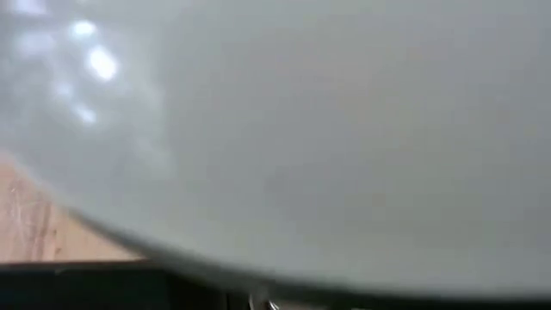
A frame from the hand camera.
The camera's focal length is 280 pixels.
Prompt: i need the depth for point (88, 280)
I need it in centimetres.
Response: about 3.5 centimetres

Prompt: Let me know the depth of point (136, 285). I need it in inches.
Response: about 1.4 inches

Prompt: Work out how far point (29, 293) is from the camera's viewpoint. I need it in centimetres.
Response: about 3.5 centimetres

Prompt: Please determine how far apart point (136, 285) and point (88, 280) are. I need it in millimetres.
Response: about 6 millimetres

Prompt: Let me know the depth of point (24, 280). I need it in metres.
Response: about 0.035 metres

